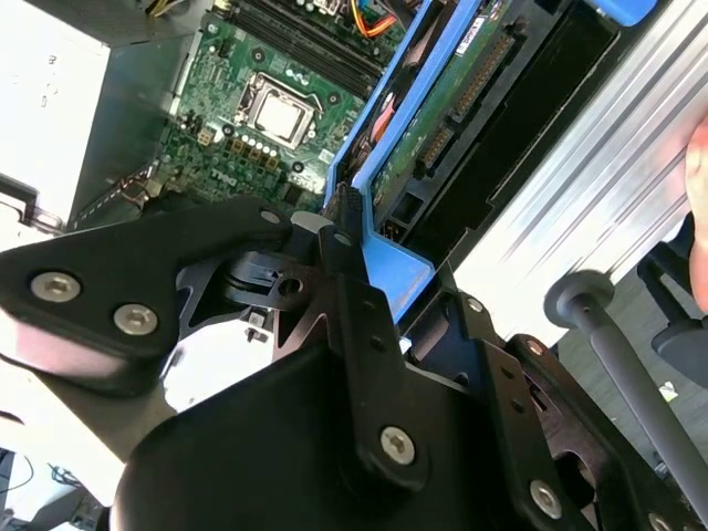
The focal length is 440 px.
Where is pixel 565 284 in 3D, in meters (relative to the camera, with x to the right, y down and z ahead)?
(0.251, 0.027, 0.514)

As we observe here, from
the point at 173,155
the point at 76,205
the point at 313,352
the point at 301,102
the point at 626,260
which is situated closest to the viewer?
the point at 313,352

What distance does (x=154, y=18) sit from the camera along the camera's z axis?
0.362 meters

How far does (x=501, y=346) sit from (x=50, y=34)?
0.297 m

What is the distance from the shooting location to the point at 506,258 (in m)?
0.503

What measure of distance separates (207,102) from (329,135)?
0.116 metres

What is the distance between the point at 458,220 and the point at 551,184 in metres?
0.367

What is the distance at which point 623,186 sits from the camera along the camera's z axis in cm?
45.8

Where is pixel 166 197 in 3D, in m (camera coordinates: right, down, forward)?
(-0.163, -0.056, 0.382)

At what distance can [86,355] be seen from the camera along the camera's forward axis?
6.3 cm

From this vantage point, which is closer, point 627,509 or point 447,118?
point 627,509

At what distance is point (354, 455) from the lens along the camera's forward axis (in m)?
0.063

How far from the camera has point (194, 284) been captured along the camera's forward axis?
0.308 ft

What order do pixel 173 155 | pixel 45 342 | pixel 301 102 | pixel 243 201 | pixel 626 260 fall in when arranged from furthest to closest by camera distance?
pixel 626 260, pixel 173 155, pixel 301 102, pixel 243 201, pixel 45 342

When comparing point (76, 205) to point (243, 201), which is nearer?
point (243, 201)

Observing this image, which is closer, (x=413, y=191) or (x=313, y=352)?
(x=313, y=352)

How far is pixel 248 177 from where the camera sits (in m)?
0.432

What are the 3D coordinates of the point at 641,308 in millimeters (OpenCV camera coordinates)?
(1020, 163, 1535)

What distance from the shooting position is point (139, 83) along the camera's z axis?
32.0cm

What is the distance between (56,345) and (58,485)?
242.6 cm

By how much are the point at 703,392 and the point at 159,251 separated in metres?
2.291

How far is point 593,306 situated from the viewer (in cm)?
49.4

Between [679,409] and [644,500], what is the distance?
224.7cm
